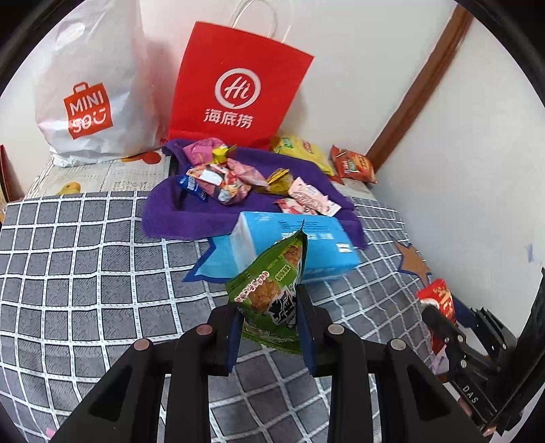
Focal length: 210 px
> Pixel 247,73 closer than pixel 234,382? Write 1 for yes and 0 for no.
0
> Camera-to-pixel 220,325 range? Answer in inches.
3.1 inches.
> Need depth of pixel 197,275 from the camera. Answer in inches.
9.1 inches.
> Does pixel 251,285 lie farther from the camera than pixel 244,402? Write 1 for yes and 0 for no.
0
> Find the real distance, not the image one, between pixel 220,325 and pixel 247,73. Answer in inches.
15.5 inches.
